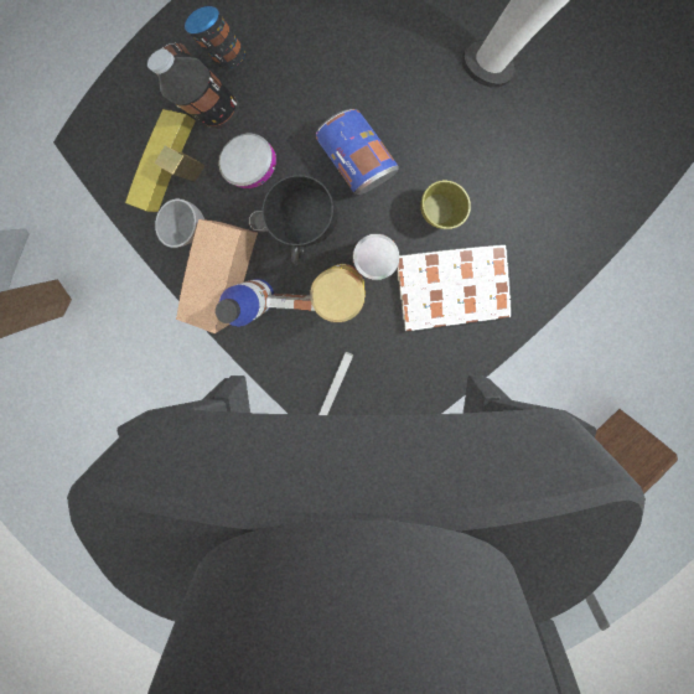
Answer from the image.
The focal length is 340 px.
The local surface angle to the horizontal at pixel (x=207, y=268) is 0 degrees.
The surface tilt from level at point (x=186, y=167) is 90 degrees.
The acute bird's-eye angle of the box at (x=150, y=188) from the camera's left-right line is 65 degrees.
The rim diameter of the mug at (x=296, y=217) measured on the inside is 3.5 inches.
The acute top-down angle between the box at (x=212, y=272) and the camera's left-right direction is 71 degrees.
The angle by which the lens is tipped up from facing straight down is 17 degrees.
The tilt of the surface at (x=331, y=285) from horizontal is 0 degrees.
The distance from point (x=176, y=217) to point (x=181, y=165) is 3.9 inches.
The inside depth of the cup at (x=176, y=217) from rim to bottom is 2.0 inches.
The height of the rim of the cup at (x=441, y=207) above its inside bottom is 2.3 inches.
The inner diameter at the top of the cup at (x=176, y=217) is 2.7 inches.
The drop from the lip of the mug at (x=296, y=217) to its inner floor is 3.4 inches.
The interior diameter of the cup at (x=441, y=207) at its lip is 2.5 inches.
